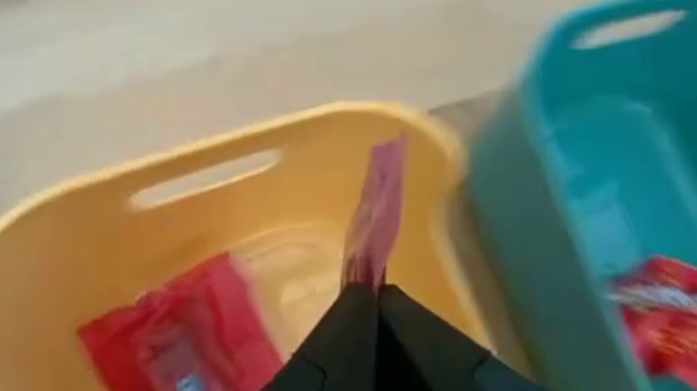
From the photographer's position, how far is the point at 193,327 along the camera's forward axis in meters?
0.192

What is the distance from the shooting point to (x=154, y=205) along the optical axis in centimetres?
16.7

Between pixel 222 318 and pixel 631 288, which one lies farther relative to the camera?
pixel 631 288

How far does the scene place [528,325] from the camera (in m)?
0.227

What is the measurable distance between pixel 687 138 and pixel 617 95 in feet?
0.132

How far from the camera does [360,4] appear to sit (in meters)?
0.272

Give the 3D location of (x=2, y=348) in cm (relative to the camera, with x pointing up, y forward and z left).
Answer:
(-4.0, 14.2, 9.1)

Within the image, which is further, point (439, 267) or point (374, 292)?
point (439, 267)

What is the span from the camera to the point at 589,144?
0.275 meters

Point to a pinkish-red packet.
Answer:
[374,213]

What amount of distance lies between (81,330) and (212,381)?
0.159 feet

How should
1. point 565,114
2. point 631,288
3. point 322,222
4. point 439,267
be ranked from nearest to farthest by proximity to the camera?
1. point 439,267
2. point 322,222
3. point 631,288
4. point 565,114

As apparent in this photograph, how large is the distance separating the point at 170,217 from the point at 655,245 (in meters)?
0.220

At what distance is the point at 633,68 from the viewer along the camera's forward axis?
257 millimetres

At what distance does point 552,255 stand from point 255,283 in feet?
0.351

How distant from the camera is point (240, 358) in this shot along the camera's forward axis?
192 millimetres

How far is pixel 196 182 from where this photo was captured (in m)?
0.166

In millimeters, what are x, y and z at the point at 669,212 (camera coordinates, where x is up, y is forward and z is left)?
(-8, 275, -153)
